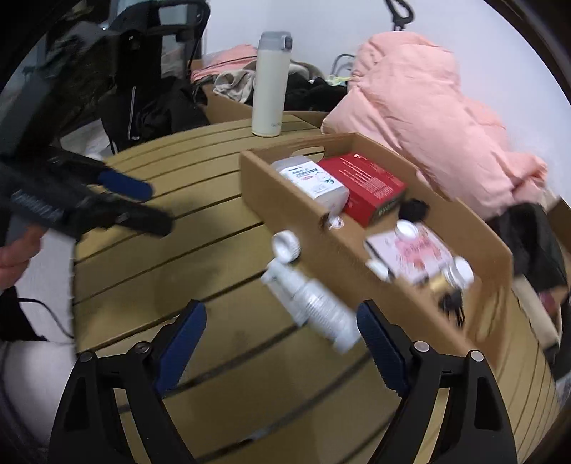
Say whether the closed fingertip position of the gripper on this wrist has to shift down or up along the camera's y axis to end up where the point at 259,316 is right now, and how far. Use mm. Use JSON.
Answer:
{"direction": "down", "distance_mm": 23}

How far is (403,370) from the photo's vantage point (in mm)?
61

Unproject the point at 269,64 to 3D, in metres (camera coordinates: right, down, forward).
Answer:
(-0.021, -0.310, 0.291)

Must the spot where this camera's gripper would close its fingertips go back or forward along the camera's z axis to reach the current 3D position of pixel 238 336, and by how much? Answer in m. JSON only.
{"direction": "forward", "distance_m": 0.027}

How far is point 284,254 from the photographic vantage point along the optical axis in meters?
0.197

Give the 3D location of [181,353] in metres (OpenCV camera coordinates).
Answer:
(-0.043, 0.047, 0.077)

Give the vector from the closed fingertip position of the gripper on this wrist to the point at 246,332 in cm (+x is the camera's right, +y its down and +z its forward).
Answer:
(-2.9, 3.4, 3.0)

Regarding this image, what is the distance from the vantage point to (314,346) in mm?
158

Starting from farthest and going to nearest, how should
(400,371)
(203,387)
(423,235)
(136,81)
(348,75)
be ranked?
1. (348,75)
2. (136,81)
3. (423,235)
4. (203,387)
5. (400,371)

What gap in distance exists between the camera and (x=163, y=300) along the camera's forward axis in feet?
0.542

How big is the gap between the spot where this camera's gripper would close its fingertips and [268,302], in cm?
5.2

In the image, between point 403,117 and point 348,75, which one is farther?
point 348,75

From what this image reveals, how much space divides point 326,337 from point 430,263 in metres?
0.138

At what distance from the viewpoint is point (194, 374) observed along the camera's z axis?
0.428 ft

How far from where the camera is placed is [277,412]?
0.121 m

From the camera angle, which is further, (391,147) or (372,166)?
(391,147)

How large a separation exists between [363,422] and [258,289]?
14.3 cm

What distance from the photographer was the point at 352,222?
0.251 metres

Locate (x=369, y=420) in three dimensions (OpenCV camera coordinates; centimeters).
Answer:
(6.7, 13.7, 11.6)

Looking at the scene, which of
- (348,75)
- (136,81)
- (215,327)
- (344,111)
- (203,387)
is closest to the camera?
(203,387)

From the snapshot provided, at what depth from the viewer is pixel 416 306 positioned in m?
0.115

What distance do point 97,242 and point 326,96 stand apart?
25.49 inches

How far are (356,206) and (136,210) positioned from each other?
0.716 ft

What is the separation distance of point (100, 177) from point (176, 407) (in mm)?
194

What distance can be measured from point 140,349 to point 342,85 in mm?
735

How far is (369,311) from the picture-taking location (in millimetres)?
96
